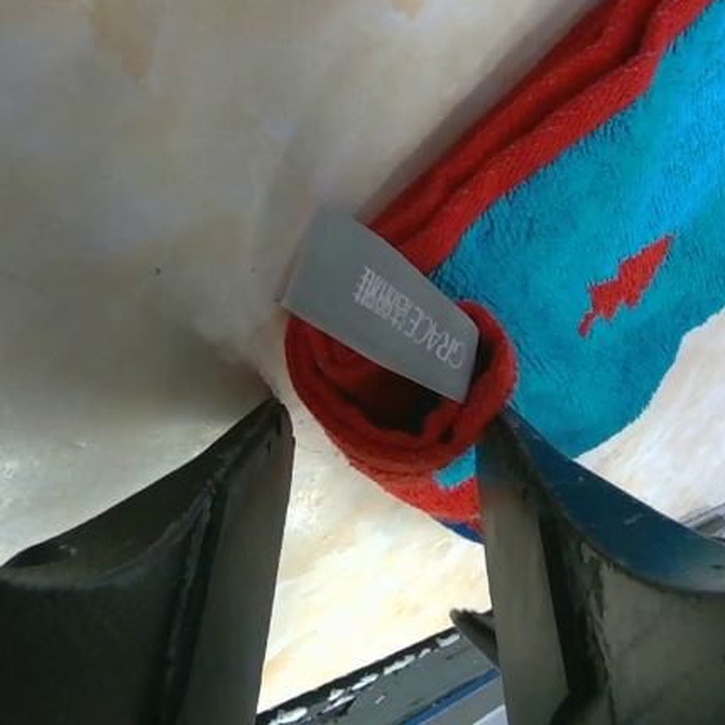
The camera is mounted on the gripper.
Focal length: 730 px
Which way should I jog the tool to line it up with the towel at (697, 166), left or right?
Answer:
right
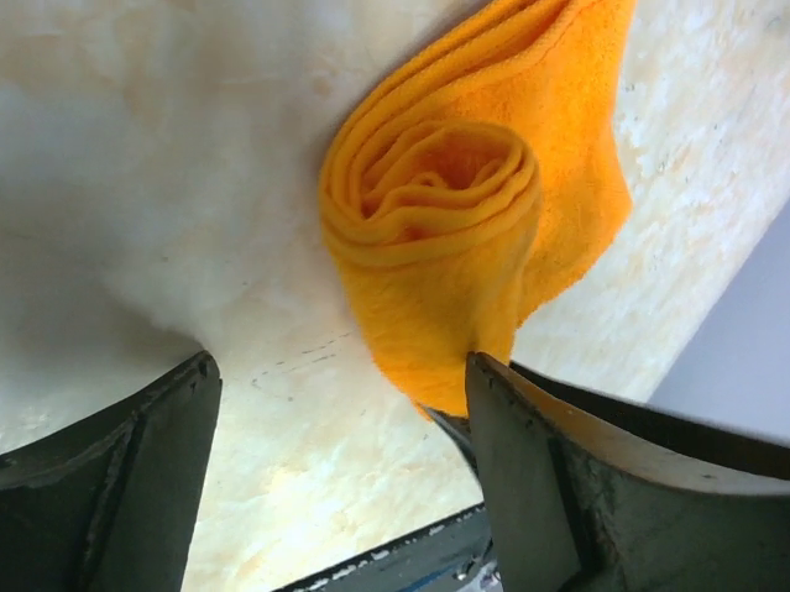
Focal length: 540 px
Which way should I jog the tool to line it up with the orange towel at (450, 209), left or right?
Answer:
right
